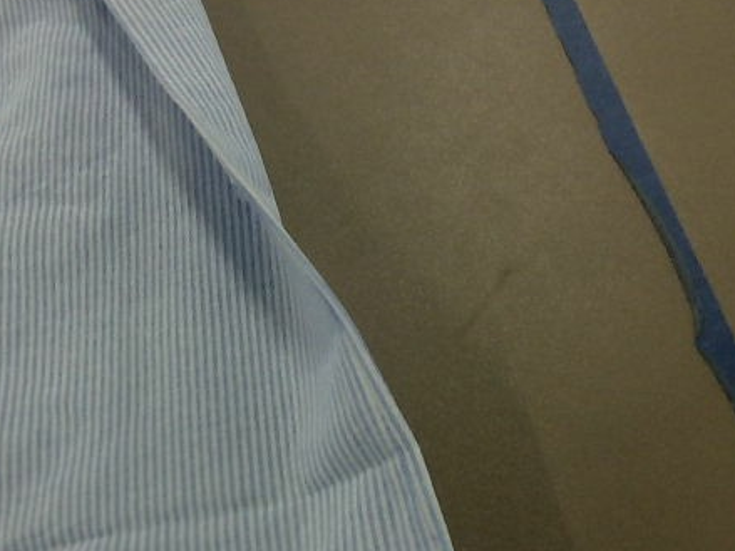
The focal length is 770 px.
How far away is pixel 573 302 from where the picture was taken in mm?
203

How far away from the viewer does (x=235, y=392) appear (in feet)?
0.672

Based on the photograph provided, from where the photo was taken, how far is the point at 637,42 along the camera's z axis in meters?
0.244

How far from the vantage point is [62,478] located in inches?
7.88

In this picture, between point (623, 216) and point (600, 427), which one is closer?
point (600, 427)

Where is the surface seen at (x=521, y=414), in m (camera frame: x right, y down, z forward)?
(0.038, 0.034, 0.190)

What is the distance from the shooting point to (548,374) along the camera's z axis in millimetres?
194

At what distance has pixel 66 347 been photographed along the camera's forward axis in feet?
0.724

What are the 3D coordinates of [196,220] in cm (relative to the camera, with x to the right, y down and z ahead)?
(-5.2, -1.7, 23.6)

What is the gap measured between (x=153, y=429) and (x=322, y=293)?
6.0 centimetres

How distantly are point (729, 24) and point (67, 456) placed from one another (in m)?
0.231

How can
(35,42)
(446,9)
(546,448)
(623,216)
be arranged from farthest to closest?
(35,42) > (446,9) > (623,216) > (546,448)

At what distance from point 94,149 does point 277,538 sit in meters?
0.146

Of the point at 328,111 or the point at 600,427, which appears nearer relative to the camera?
the point at 600,427

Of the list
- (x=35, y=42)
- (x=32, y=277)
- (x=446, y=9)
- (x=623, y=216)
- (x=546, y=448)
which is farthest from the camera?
(x=35, y=42)

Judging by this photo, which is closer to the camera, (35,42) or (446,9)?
(446,9)

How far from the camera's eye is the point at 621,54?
0.797 feet

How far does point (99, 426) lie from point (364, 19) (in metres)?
0.160

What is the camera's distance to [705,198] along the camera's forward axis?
0.212 metres

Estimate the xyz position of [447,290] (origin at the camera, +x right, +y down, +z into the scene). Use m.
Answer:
(0.022, 0.004, 0.211)

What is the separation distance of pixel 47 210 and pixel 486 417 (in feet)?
0.505

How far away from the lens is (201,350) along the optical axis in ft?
0.699
